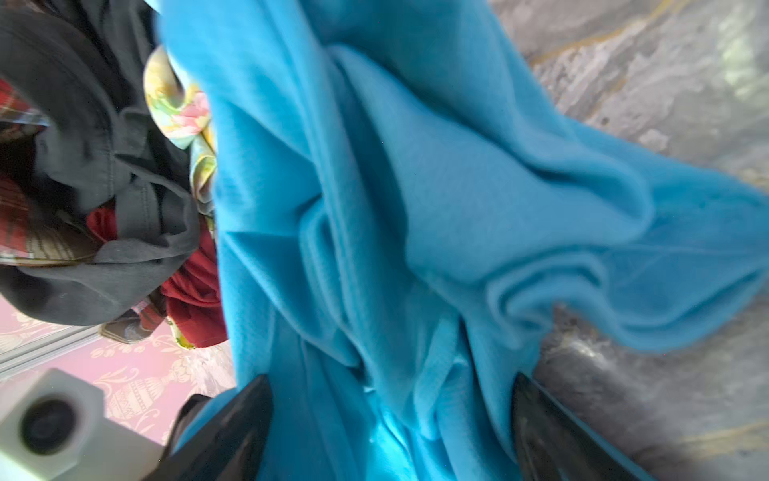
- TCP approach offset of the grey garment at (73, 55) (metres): 0.16
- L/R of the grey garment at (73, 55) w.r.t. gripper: left
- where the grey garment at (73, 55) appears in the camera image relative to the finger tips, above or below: above
